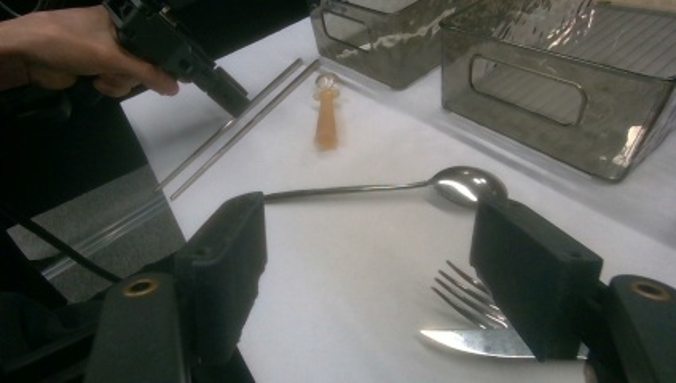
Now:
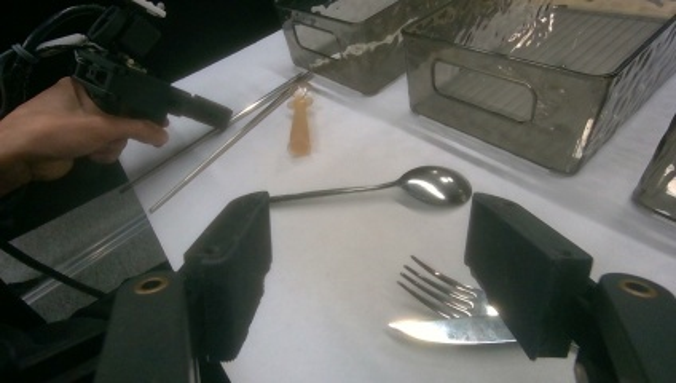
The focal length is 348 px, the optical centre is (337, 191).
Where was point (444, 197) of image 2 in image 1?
[478, 199]
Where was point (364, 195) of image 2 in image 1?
[393, 193]
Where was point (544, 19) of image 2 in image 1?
[584, 16]
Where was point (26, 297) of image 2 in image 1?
[45, 273]
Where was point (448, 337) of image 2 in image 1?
[484, 348]
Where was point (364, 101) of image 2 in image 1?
[392, 95]
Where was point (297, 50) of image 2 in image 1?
[324, 39]
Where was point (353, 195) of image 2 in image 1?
[381, 193]
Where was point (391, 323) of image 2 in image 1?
[423, 329]
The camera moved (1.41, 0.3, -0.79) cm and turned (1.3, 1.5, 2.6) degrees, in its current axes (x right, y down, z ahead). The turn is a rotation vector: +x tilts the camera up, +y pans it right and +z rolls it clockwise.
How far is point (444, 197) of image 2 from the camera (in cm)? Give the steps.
Match in image 1: (478, 199)
Lens distortion: small
Corrected for the turn = (478, 199) rotated by (-1.3, -1.5, -2.6) degrees = (468, 201)
Shift in x = 468 - 444 = 24 px
Pixels from centre = 468 - 337 = 131 px
Depth = (focal length * move right - pixels from centre * move ahead) / shift = (348 * 1.41 - 131 * (-0.79)) / 24 = (490.68 - (-103.49)) / 24 = 594.17 / 24 = 24.8 cm
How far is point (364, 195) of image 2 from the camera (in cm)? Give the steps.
Match in image 1: (393, 193)
Lens distortion: small
Corrected for the turn = (393, 193) rotated by (-1.3, -1.5, -2.6) degrees = (384, 199)
Shift in x = 384 - 364 = 20 px
Pixels from centre = 384 - 337 = 47 px
Depth = (focal length * move right - pixels from centre * move ahead) / shift = (348 * 1.41 - 47 * (-0.79)) / 20 = (490.68 - (-37.13)) / 20 = 527.81 / 20 = 26.4 cm
